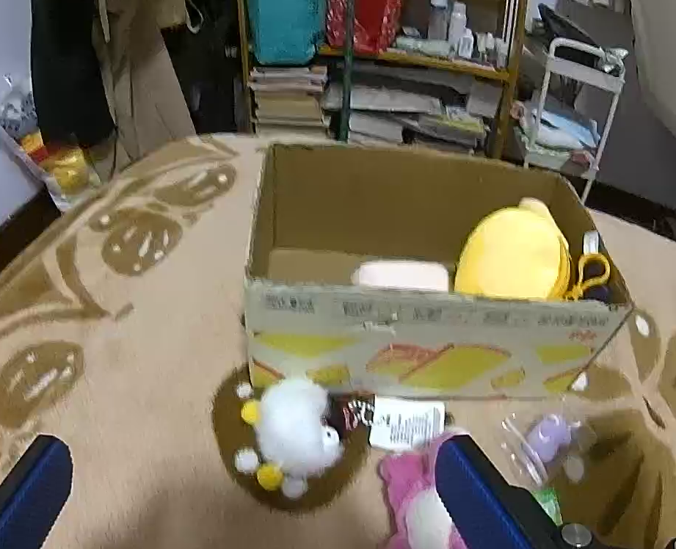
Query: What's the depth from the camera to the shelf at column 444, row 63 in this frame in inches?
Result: 40.2 in
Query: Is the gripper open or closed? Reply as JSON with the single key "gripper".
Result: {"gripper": "open"}
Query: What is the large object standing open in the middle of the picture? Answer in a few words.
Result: A cardboard box
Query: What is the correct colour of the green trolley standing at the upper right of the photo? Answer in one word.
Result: White
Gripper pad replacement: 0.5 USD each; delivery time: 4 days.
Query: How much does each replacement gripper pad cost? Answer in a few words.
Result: 0.5 USD each
